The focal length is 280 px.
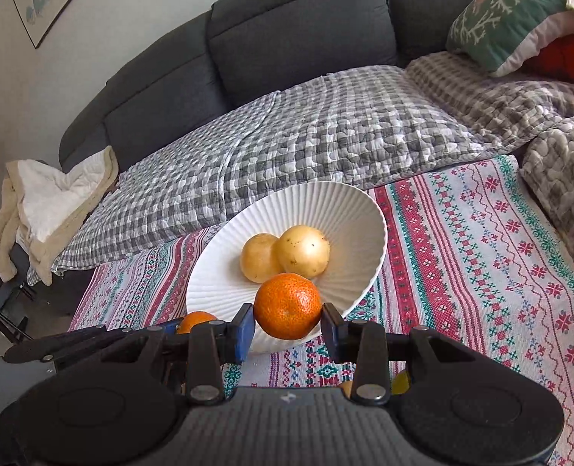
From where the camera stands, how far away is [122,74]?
0.92 metres

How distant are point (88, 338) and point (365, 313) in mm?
208

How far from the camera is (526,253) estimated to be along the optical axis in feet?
0.60

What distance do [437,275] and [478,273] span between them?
38 mm

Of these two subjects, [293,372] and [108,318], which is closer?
[293,372]

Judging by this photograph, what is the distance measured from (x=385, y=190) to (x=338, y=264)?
0.364ft

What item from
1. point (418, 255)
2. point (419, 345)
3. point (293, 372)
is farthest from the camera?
point (418, 255)

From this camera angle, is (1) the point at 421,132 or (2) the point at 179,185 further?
(2) the point at 179,185

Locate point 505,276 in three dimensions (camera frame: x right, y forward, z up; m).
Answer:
(0.181, 0.180, -0.034)

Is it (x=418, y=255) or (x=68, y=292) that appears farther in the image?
(x=68, y=292)

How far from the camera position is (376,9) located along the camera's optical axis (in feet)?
1.83

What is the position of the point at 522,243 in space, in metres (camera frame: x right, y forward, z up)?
(0.214, 0.189, -0.007)

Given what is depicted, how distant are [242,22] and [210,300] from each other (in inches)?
33.25

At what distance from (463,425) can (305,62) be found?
836 millimetres

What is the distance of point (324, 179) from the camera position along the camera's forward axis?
1.169 feet

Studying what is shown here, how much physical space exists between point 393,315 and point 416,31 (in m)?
0.76

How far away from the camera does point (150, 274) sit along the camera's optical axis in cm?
42.7

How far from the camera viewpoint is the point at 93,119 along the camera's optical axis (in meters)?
1.02

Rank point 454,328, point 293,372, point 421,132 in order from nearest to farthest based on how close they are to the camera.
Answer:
point 454,328
point 293,372
point 421,132

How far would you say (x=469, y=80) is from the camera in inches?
14.25

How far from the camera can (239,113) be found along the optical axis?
0.74 meters

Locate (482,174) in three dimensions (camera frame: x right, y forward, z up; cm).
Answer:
(20.4, 24.0, 6.3)

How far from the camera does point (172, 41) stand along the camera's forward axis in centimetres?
81.1
